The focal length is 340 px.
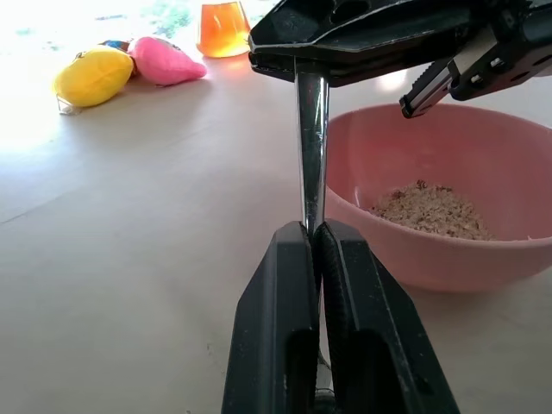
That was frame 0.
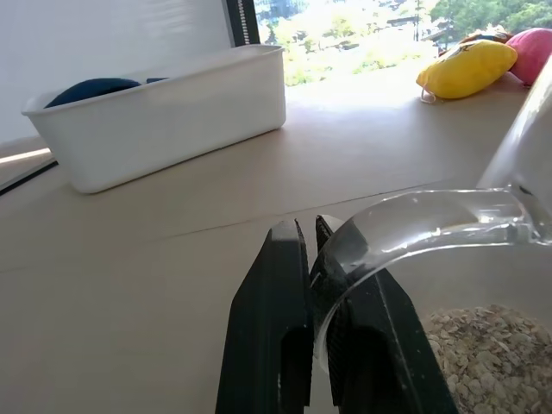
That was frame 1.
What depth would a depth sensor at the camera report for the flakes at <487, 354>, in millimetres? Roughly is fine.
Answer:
Approximately 121 mm.
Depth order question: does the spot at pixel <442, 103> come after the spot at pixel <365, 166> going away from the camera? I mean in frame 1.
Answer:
Yes.
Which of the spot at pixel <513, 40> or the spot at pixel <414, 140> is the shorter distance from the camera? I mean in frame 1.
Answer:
The spot at pixel <414, 140>.
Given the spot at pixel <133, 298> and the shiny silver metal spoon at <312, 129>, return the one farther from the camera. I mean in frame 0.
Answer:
The spot at pixel <133, 298>.
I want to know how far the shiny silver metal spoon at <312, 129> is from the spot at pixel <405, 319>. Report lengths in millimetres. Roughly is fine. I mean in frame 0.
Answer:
Approximately 62 mm.
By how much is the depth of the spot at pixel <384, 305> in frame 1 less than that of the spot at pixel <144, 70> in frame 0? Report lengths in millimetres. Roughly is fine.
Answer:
384 mm.
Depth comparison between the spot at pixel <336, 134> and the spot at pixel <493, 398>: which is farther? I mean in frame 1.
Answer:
The spot at pixel <336, 134>.
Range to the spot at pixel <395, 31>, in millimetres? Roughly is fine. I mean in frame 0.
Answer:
Approximately 103 mm.
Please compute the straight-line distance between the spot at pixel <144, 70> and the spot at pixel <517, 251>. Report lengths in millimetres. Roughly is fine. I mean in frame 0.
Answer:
Approximately 465 mm.
